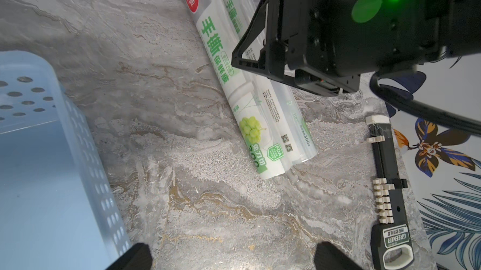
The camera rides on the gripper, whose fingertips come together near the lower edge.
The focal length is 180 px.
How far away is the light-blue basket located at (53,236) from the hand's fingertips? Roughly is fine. Something like 20 cm.
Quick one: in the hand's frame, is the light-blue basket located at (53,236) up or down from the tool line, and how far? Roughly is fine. You'd move 6 cm down.
